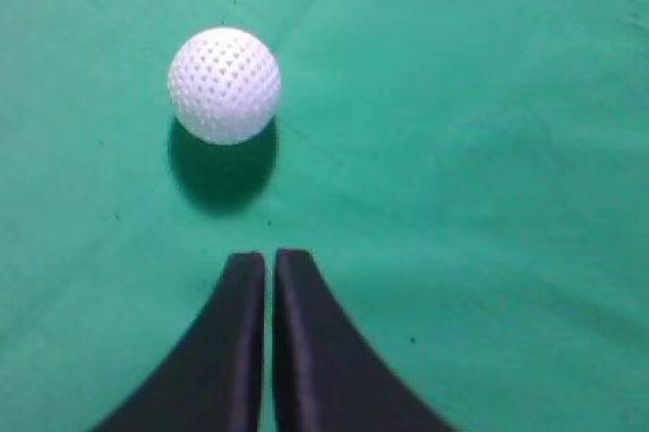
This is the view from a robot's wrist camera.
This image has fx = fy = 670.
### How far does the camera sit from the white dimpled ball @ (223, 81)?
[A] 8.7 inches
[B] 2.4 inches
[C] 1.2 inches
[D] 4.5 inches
A

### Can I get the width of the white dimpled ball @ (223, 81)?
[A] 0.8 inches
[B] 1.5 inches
B

